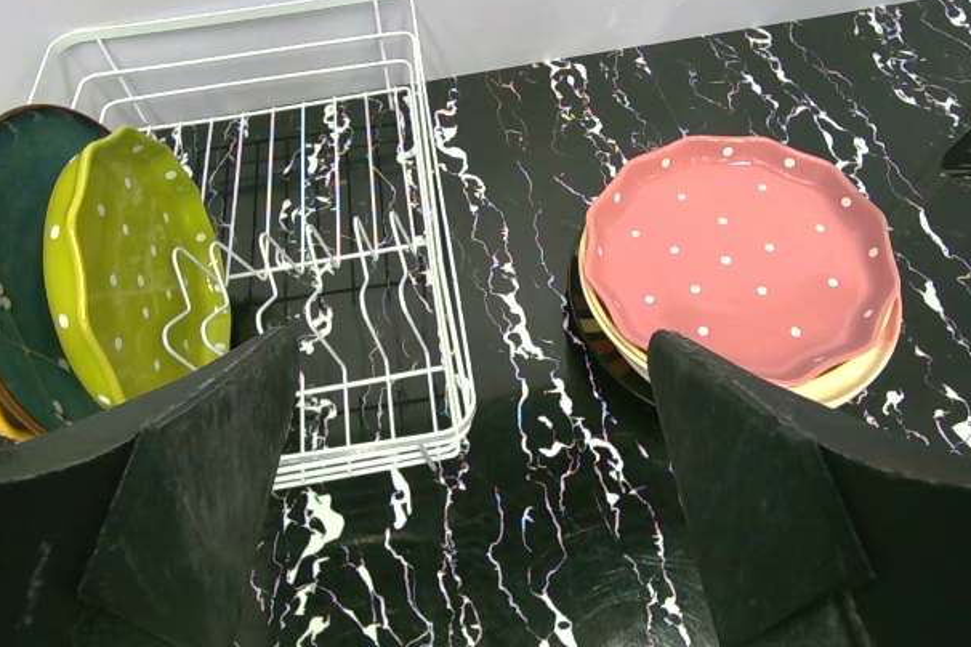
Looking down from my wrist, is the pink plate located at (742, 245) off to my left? no
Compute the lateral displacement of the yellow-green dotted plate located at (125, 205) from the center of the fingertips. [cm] left by 22.3 cm
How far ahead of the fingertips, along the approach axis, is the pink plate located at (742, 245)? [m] 0.207 m
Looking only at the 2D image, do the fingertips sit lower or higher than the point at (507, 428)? higher
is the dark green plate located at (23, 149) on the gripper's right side no
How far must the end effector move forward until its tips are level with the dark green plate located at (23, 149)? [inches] 7.4 in
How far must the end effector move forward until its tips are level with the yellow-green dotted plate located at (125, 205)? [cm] 19.5 cm
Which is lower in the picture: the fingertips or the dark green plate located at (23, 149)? the fingertips
